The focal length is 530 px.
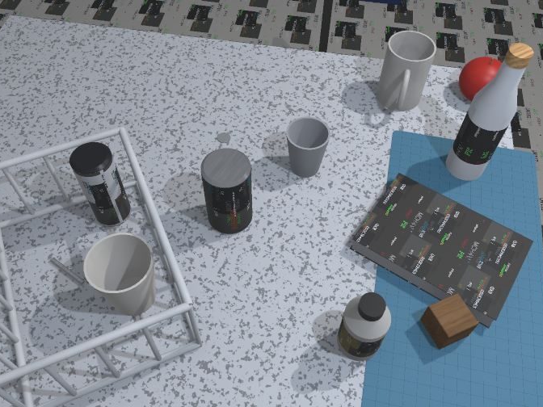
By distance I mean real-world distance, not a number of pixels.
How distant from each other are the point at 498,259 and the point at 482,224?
57mm

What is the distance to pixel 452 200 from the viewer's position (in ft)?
2.574

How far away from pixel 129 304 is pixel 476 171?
547 mm

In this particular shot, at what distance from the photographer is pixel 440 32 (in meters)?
2.508

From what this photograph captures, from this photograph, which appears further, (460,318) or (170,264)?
(460,318)

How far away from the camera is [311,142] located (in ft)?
2.755

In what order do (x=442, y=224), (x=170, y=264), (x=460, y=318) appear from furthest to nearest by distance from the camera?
(x=442, y=224) → (x=460, y=318) → (x=170, y=264)

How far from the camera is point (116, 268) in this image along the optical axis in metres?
0.706

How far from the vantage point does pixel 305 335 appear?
693 millimetres

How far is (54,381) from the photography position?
0.656 meters

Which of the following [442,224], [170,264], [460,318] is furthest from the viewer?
[442,224]

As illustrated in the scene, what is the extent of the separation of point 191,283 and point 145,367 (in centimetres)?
12.9

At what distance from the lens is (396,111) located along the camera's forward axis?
92.6cm

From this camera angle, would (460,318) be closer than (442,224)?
Yes

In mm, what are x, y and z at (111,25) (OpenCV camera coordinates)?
(-747, -834, 2503)

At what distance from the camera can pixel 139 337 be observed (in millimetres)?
689

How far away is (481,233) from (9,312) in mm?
647

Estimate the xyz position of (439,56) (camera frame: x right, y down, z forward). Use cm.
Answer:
(76.0, -66.9, 241.3)

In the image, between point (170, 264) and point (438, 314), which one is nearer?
point (170, 264)

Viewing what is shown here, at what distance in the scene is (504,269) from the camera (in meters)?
0.721

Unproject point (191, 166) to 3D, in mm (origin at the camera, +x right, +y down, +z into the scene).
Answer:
(-128, -59, 850)

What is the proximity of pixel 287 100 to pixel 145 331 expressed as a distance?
50.7 centimetres

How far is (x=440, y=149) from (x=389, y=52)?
0.181m
